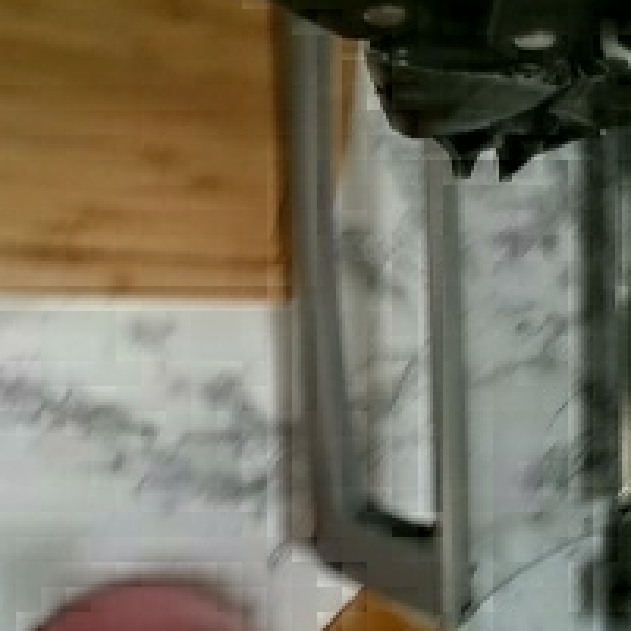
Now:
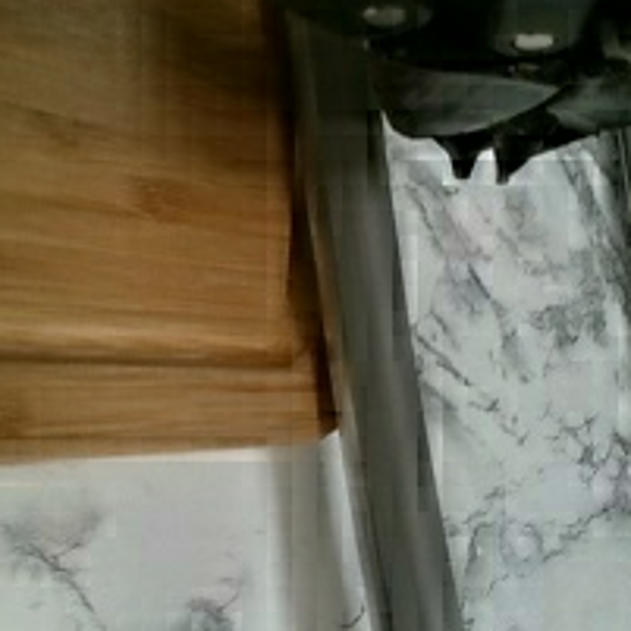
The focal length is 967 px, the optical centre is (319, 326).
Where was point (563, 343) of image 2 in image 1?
[514, 255]
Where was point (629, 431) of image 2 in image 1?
[567, 312]
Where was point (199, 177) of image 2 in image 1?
[235, 169]
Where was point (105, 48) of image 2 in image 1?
[189, 109]
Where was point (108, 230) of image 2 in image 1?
[183, 198]
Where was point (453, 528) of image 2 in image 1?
[395, 356]
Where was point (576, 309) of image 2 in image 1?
[528, 235]
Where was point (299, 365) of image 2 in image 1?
[283, 264]
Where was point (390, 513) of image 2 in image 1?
[312, 342]
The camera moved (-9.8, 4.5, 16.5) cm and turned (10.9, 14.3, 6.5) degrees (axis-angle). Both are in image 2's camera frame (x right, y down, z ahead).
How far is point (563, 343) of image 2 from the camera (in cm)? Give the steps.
Match in image 1: (514, 255)
Lens distortion: small
With the camera's turn undone = (514, 255) rotated by (-10.9, -14.3, -6.5) degrees = (271, 432)
Parallax in x = 271 - 563 = -292 px
Pixels from centre = 271 - 319 = -48 px
Depth = (focal length * move right - pixels from centre * move ahead) / parallax = (967 * (-9.8) - (-48) * 16.5) / (-292) = (-9476.6 - (-792)) / (-292) = -8684.6 / (-292) = 29.7 cm
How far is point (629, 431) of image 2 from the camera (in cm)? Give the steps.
Match in image 1: (567, 312)
Lens distortion: small
With the camera's turn undone = (567, 312) rotated by (-10.9, -14.3, -6.5) degrees = (329, 482)
Parallax in x = 329 - 629 = -300 px
Pixels from centre = 329 - 319 = 10 px
Depth = (focal length * move right - pixels from centre * move ahead) / parallax = (967 * (-9.8) - 10 * 16.5) / (-300) = (-9476.6 - 165) / (-300) = -9641.6 / (-300) = 32.1 cm
